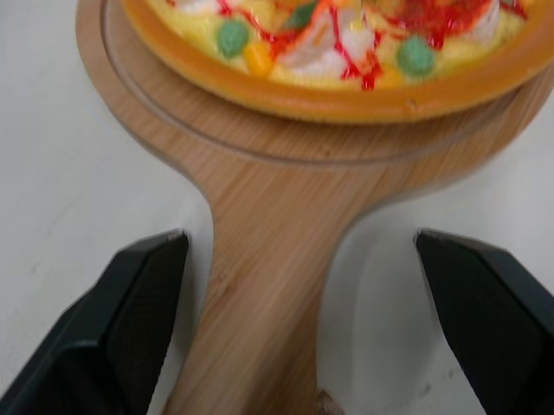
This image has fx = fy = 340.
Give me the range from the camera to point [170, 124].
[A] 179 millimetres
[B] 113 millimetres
[B]
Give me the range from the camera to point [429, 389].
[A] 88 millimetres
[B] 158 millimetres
[A]
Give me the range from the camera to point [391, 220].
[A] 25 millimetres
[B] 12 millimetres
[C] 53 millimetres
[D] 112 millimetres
[D]
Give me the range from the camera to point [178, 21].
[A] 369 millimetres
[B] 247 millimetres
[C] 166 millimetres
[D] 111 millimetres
[D]
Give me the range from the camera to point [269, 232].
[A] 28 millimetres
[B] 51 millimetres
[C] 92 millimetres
[C]
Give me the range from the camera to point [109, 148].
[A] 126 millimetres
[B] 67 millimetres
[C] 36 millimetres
[A]
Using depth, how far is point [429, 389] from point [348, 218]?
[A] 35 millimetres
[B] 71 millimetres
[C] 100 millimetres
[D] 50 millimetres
[D]
